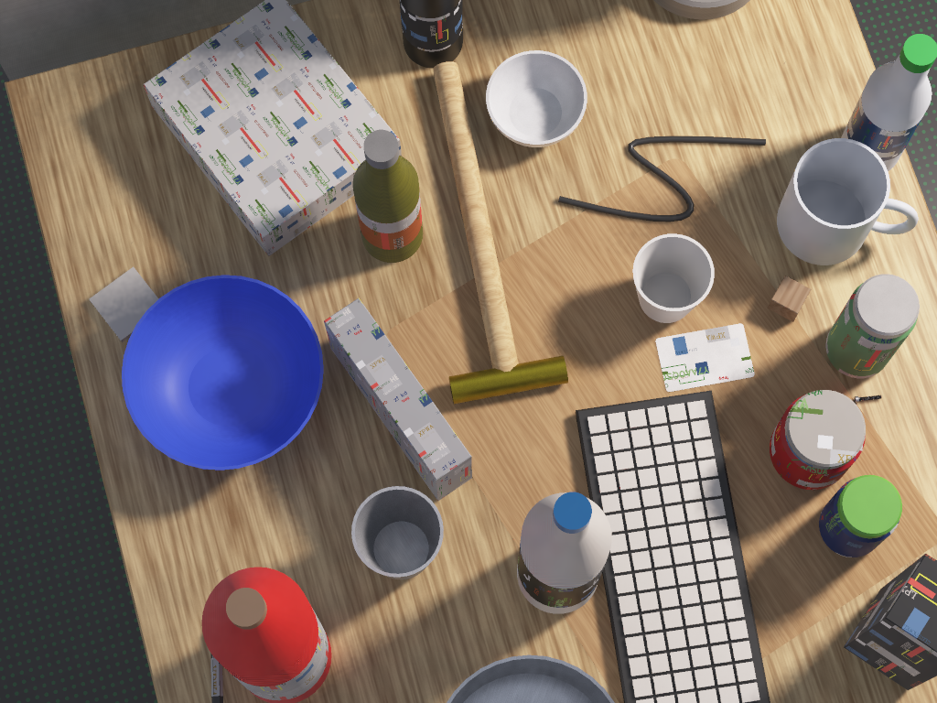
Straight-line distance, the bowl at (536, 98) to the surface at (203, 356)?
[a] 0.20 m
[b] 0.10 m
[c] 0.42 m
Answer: c
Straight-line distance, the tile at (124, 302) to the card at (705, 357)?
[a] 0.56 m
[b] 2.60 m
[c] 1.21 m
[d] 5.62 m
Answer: a
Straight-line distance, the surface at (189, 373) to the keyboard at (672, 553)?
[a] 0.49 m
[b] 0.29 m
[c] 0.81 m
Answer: a
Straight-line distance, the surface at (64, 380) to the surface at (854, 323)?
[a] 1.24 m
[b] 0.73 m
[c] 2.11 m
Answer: a
